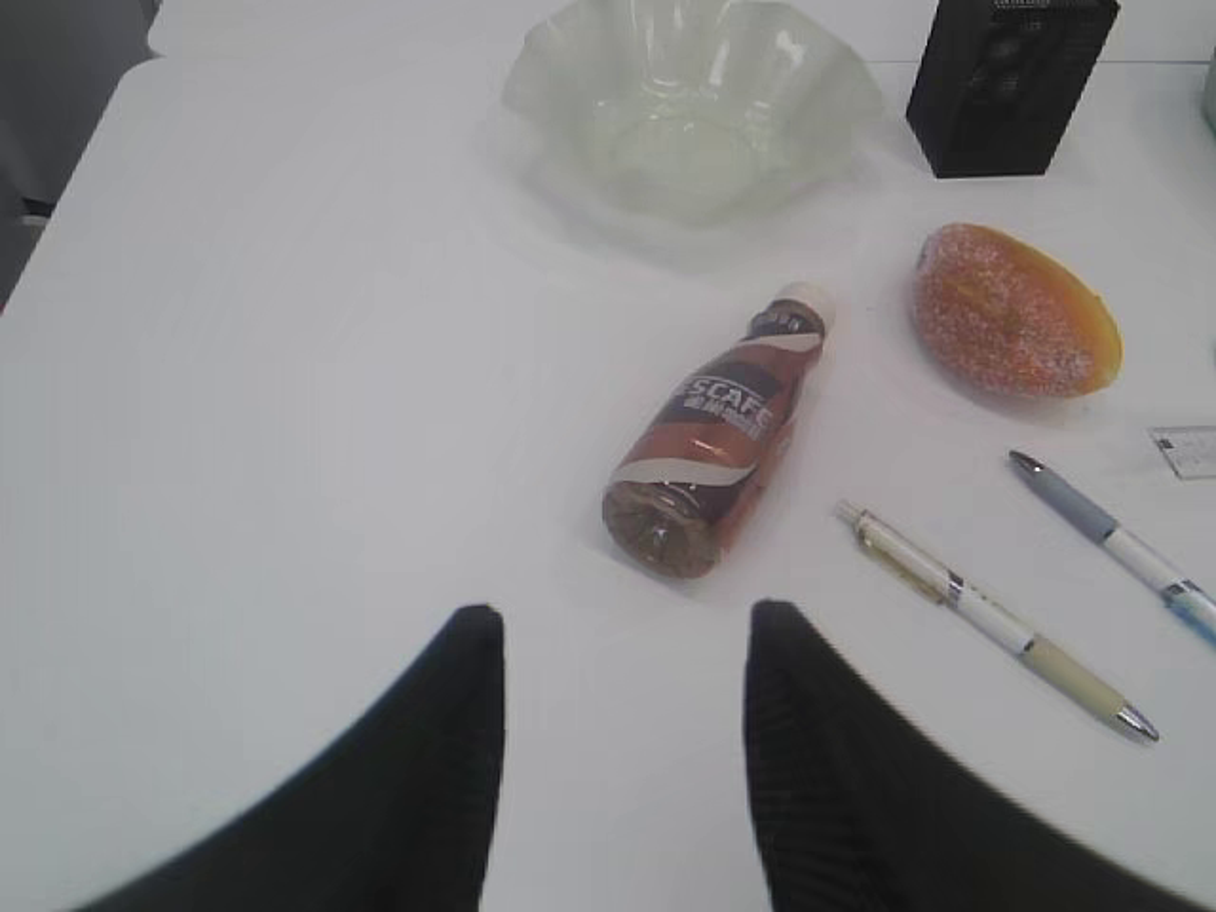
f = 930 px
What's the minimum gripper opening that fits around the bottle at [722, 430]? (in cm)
5.3 centimeters
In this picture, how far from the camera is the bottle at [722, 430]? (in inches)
15.2 inches
